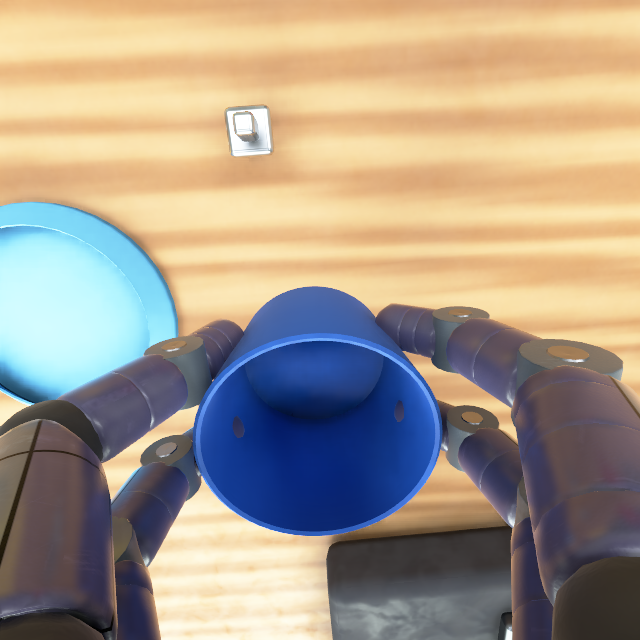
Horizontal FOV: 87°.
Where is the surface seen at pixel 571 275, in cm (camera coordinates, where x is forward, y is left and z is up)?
(27.7, -20.9, 3.7)

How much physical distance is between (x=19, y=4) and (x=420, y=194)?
28.7cm

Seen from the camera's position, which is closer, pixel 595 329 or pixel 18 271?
pixel 18 271

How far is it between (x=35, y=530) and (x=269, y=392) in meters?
0.140

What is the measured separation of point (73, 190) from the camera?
24.3cm

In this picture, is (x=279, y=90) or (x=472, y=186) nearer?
(x=279, y=90)

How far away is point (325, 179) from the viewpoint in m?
0.247

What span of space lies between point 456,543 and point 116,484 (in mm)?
344

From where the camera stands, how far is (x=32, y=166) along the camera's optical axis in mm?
237

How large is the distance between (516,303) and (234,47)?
0.936 ft

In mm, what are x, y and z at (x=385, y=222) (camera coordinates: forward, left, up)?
(258, -51, 76)

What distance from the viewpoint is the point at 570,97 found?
0.236 metres

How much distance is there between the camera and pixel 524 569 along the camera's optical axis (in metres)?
0.081

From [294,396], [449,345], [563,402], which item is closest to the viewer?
[563,402]

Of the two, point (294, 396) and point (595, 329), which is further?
point (595, 329)

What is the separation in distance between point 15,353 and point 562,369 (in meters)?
0.369

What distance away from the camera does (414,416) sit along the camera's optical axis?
138 mm

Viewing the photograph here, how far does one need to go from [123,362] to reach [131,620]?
0.243 m

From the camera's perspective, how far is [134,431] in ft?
0.298

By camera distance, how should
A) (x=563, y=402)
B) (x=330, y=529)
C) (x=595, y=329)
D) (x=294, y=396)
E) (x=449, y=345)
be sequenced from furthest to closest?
1. (x=595, y=329)
2. (x=294, y=396)
3. (x=330, y=529)
4. (x=449, y=345)
5. (x=563, y=402)

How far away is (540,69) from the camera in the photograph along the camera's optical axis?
0.230 meters

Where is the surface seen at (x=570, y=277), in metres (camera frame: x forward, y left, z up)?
(0.278, -0.209, 0.035)

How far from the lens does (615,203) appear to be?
0.854 ft
